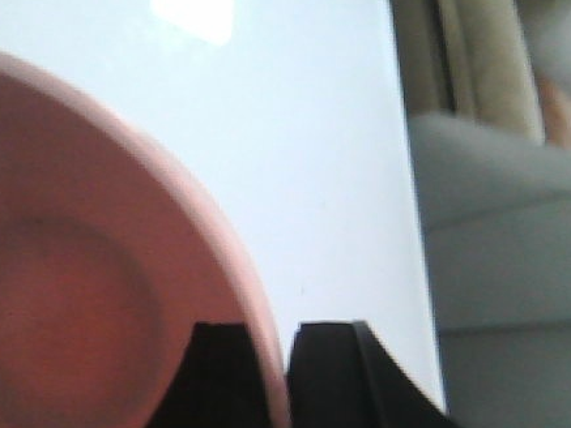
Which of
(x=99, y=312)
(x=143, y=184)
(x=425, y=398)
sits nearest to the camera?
(x=425, y=398)

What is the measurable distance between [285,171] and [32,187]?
1.354 feet

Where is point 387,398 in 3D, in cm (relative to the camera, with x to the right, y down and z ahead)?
(1.3, 2.4, 8.5)

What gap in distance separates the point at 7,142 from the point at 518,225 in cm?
66.2

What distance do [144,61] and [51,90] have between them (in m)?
0.371

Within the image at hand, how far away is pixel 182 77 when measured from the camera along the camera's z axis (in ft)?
1.633

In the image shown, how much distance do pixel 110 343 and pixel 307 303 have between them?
36.9cm

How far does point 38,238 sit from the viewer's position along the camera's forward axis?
0.504 feet

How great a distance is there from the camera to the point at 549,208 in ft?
2.298

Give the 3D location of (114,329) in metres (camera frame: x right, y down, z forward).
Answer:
(-0.042, 0.028, 0.158)

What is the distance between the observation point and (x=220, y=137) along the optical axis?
0.508m

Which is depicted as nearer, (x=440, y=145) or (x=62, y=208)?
(x=62, y=208)

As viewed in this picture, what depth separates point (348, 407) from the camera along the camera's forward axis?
3.45 inches

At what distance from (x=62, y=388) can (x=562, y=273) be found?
0.640 metres

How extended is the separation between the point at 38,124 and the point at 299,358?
0.231 ft

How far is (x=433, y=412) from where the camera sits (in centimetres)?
8.2

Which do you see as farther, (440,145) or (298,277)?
(440,145)

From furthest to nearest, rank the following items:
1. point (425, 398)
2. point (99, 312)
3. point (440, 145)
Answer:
point (440, 145) > point (99, 312) > point (425, 398)

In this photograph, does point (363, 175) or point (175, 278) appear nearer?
point (175, 278)

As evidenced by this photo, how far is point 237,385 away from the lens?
0.089 metres

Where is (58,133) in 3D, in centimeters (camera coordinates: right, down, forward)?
(-4.6, -1.6, 12.8)

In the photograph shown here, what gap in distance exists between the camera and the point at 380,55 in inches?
28.72

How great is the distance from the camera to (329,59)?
653 millimetres
